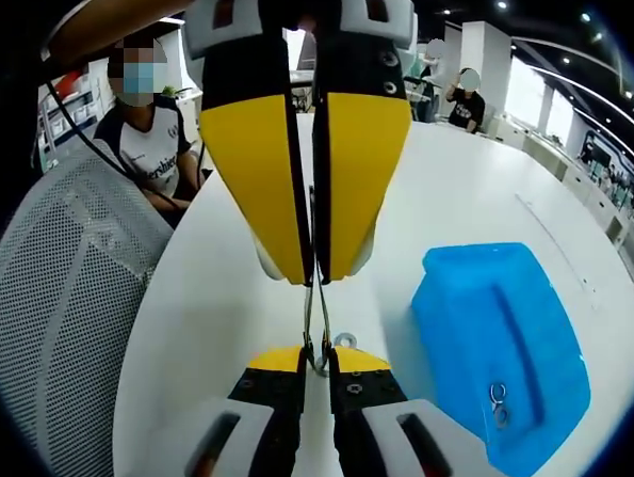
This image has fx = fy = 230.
In the comparison between the spot at pixel (323,272) and the spot at pixel (209,320), the closer to the camera is the spot at pixel (323,272).
In camera coordinates, the loose washer at (345,339) has a depth of 14 centimetres.
From the viewpoint of this photo, the spot at pixel (185,157) is 72 centimetres away.
By my estimate, the spot at pixel (221,128) is 4 centimetres from the camera.
Going straight from the loose washer at (345,339) to the spot at pixel (409,237) covers 13 centimetres.
Along the camera's viewing axis, the spot at pixel (409,237) is 22 centimetres out.
Along the camera's viewing axis, the spot at pixel (240,393) is 6 centimetres out.
